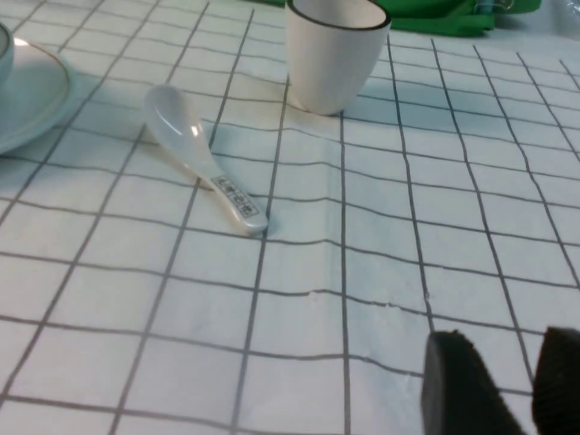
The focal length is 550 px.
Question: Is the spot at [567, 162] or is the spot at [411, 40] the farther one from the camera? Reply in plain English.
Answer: The more distant is the spot at [411, 40].

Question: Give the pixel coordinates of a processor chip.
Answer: I don't see a processor chip.

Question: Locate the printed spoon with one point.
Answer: [197, 151]

